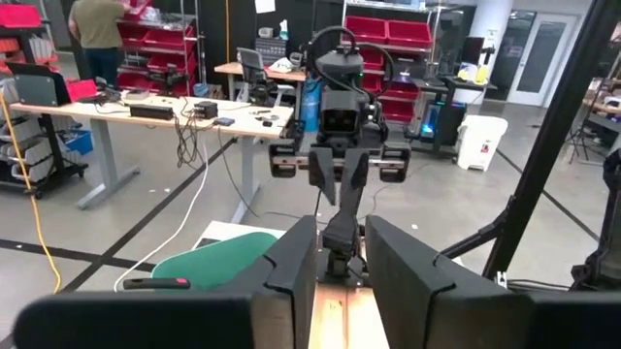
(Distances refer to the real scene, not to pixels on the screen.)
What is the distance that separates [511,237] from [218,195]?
2514mm

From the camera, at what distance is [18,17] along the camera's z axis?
212.4 centimetres

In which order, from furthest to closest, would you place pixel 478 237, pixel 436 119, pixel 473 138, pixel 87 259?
1. pixel 436 119
2. pixel 473 138
3. pixel 87 259
4. pixel 478 237

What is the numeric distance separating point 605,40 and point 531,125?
597.3cm

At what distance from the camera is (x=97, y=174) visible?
9.682 ft

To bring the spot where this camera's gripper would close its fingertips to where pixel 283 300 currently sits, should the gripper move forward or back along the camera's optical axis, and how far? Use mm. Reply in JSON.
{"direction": "back", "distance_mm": 53}

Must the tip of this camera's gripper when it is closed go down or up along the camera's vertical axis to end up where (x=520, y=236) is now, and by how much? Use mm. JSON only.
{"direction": "down", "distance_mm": 108}

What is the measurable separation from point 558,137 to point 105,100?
2714mm

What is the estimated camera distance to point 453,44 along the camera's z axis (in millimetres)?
4738

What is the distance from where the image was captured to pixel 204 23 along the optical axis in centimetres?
492.6

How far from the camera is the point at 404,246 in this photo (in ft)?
0.26

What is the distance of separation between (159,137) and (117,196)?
1.43m

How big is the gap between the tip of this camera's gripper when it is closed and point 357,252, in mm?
713

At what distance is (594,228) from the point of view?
285.8 cm

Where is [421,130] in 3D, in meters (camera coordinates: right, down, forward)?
(1.509, -0.654, 4.357)

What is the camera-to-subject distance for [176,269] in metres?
0.66

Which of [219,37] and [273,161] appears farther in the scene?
[219,37]

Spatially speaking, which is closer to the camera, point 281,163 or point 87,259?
point 281,163

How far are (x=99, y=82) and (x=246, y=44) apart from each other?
2824mm

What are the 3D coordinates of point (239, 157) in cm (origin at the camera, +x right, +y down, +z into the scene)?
(-83.3, -22.5, 354.8)

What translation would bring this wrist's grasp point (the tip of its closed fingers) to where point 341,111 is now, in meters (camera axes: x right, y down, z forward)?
(0.025, -0.100, 0.281)

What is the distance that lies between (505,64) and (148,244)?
6.01m

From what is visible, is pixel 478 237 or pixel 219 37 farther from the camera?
pixel 219 37

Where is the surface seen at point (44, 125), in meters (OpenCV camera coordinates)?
(-2.118, -0.409, 2.447)

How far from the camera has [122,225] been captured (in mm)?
2328

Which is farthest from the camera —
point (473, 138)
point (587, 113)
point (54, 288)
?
point (587, 113)

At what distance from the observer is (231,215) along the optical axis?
2.58 m
